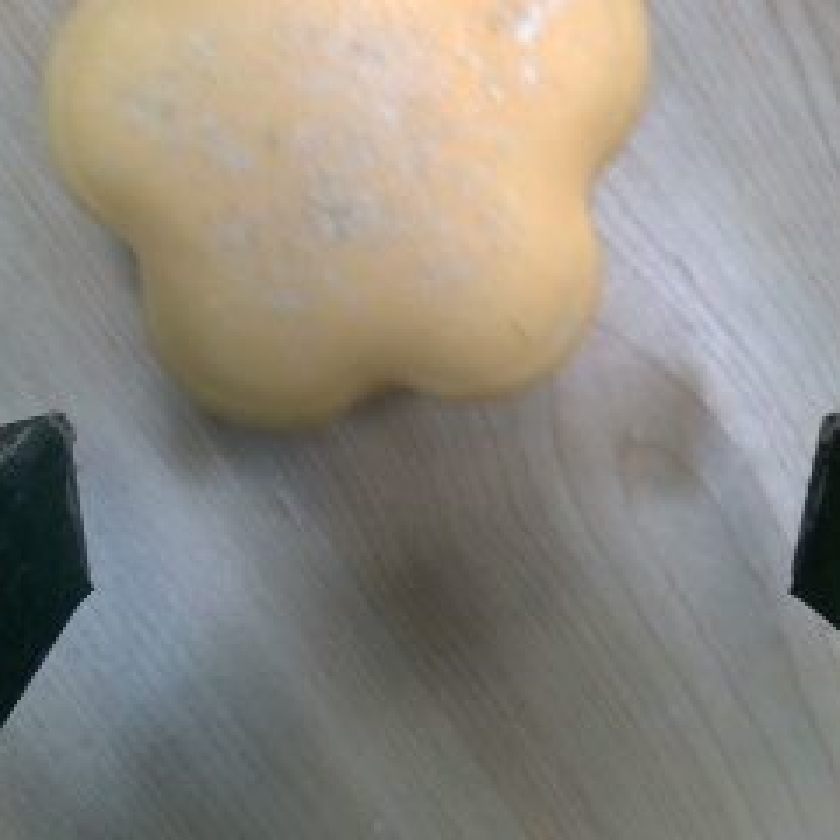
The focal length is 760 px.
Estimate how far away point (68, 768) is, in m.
0.122
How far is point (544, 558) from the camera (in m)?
0.115
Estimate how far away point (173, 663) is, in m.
0.119
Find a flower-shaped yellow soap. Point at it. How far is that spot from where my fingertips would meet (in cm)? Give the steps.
Where the fingertips would meet: pixel (457, 463), depth ≈ 11.2 cm
Flower-shaped yellow soap: pixel (348, 194), depth ≈ 7.4 cm
Forward = object depth - fingertip depth = 7.4 - 11.2 = -3.8 cm
Right of the fingertips ≈ -1.4 cm
Down from the fingertips ≈ -2.8 cm
Distance = sqrt(forward^2 + right^2 + down^2) = sqrt((-3.8)^2 + (-1.4)^2 + (-2.8)^2) = 4.9 cm
